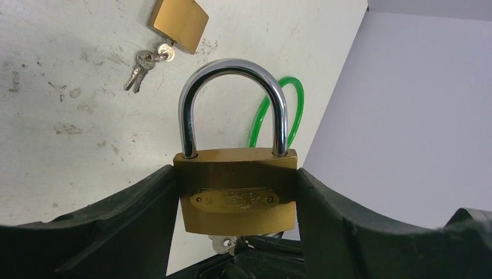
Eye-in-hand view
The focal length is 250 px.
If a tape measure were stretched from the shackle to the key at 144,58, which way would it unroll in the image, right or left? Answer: left
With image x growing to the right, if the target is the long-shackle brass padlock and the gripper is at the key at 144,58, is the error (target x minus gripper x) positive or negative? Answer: positive
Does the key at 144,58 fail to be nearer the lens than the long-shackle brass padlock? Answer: yes
